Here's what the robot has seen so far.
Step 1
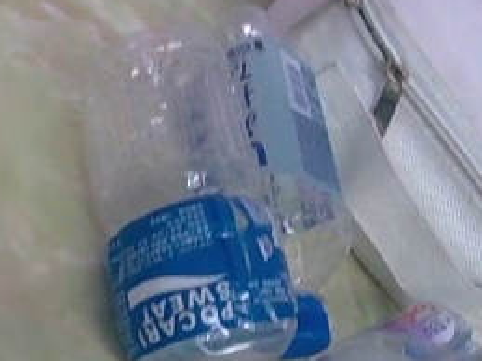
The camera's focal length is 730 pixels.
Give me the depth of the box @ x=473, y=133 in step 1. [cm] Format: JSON {"estimate_cm": 38.1}
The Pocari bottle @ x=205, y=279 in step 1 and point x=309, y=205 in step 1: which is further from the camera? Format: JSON {"estimate": "point x=309, y=205 in step 1"}
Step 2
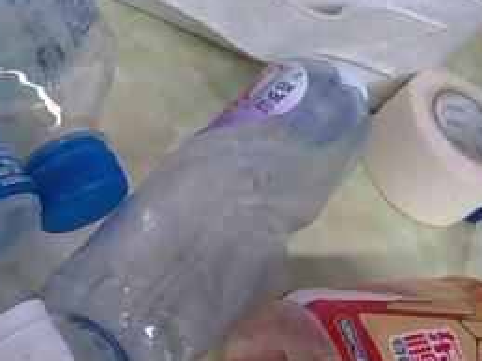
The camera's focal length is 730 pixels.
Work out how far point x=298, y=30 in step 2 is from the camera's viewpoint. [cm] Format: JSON {"estimate_cm": 31.1}
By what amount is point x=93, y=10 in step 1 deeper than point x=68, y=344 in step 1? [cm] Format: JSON {"estimate_cm": 10.7}
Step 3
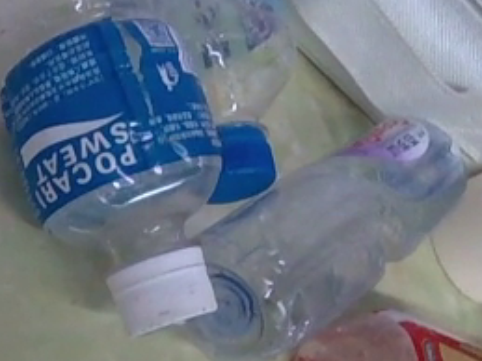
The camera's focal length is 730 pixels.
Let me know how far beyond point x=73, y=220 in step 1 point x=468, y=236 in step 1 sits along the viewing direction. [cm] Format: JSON {"estimate_cm": 12.1}
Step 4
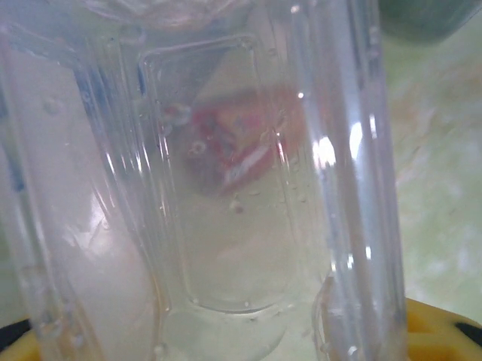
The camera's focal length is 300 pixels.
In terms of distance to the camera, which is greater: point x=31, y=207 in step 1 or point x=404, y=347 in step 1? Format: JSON {"estimate": "point x=404, y=347 in step 1"}
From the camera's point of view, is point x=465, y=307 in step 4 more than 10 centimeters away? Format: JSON {"estimate": true}
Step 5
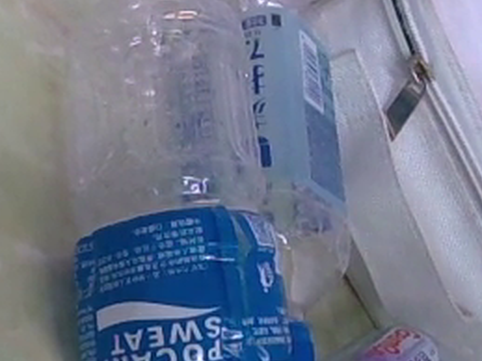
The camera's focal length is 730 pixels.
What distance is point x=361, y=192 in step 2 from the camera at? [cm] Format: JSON {"estimate_cm": 35.5}
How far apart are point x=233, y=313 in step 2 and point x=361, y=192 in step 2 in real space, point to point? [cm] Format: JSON {"estimate_cm": 15.0}
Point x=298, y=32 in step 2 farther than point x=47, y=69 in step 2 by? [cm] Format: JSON {"estimate_cm": 8.3}
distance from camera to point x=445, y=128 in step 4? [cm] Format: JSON {"estimate_cm": 33.7}
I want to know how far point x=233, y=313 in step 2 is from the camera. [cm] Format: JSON {"estimate_cm": 22.1}
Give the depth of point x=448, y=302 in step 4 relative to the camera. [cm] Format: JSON {"estimate_cm": 24.9}
